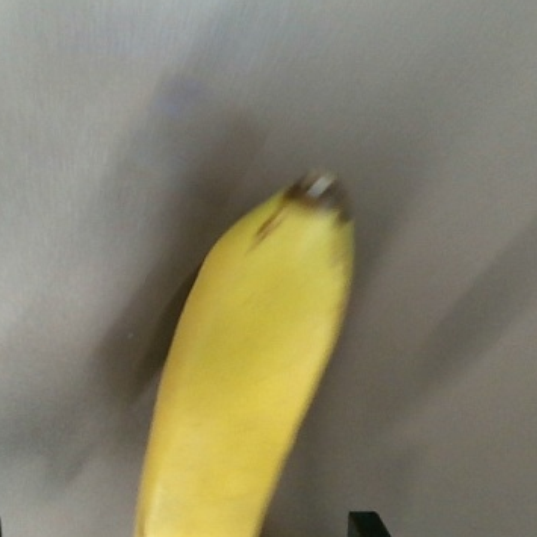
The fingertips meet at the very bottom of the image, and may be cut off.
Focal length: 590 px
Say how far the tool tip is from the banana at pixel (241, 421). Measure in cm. Roughly 5.0 cm
